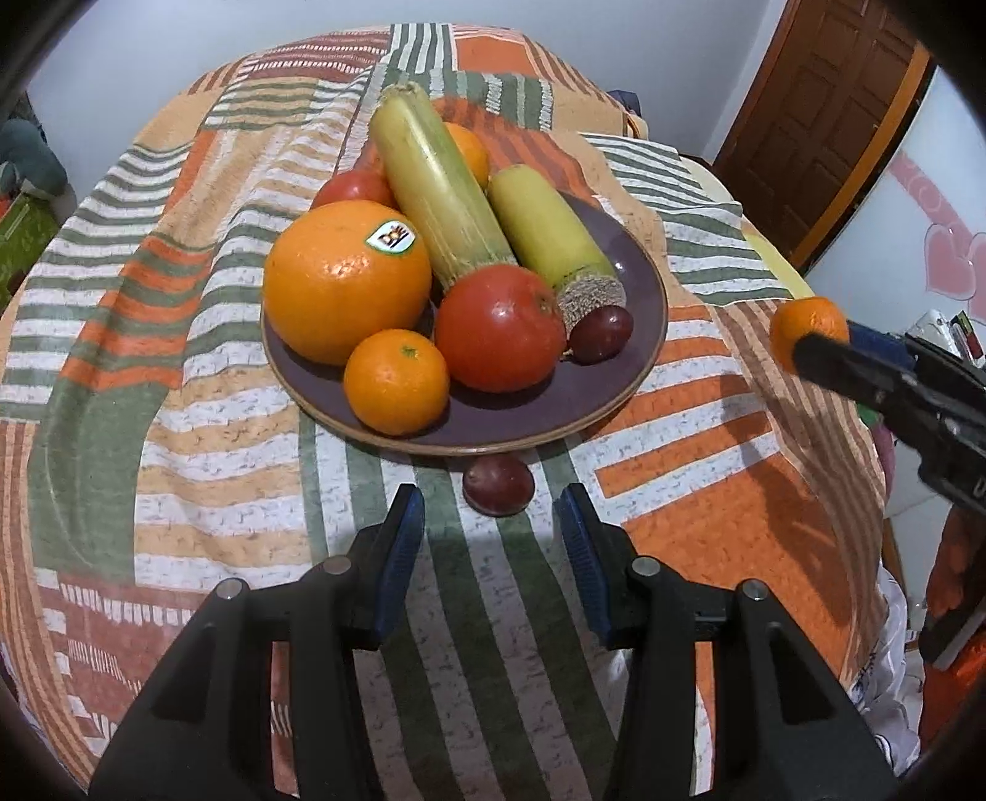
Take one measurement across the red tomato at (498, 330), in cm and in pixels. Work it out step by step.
Physical size ≈ 4.2 cm
Opposite edges: (476, 271), (521, 389)
Size in the image = √((521 - 476)² + (389 - 271)²) = 126 px
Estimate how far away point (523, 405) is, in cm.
13.8
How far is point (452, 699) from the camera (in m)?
0.09
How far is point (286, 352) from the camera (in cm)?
13.7
